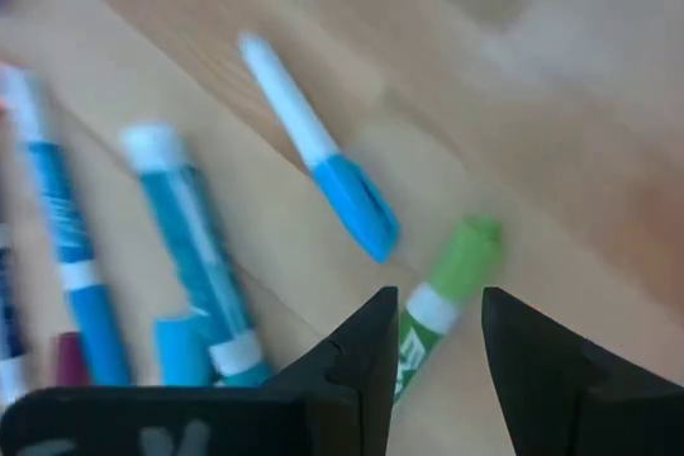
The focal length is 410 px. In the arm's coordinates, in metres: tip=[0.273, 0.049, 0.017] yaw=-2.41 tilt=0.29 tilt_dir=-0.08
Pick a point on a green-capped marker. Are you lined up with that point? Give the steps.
Green-capped marker: pixel (447, 285)
Spot straight below the gripper: (447, 281)
Gap right in the image ≈ 0.000 m
Gap up in the image ≈ -0.001 m
Image right, in the arm's axes = (cos(yaw), sin(yaw)) = (cos(-2.41), sin(-2.41)) = (-0.744, -0.668)
Image up, in the arm's axes = (-sin(yaw), cos(yaw)) = (0.668, -0.744)
Move = gap right × image right + gap up × image up = 0.000 × (-0.744, -0.668) + (-0.001) × (0.668, -0.744) = (-0.001, 0.001) m
New position = tip + move = (0.273, 0.049) + (-0.001, 0.001) = (0.272, 0.050) m
Distance to move = √((-0.001)² + 0.001²) = 0.001 m
Lined up (within 0.02 m)? 0.001 < 0.02, so yes
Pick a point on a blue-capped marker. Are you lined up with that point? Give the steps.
Blue-capped marker: pixel (327, 177)
Spot straight below the gripper: (447, 281)
Gap right in the image ≈ -0.039 m
Gap up in the image ≈ 0.031 m
Image right, in the arm's axes = (cos(yaw), sin(yaw)) = (cos(-2.41), sin(-2.41)) = (-0.744, -0.668)
Image up, in the arm's axes = (-sin(yaw), cos(yaw)) = (0.668, -0.744)
Move = gap right × image right + gap up × image up = -0.039 × (-0.744, -0.668) + 0.031 × (0.668, -0.744) = (0.050, 0.003) m
New position = tip + move = (0.273, 0.049) + (0.050, 0.003) = (0.323, 0.052) m
Distance to move = √(0.050² + 0.003²) = 0.050 m
Lined up (within 0.02 m)? 0.050 ≥ 0.02, so no
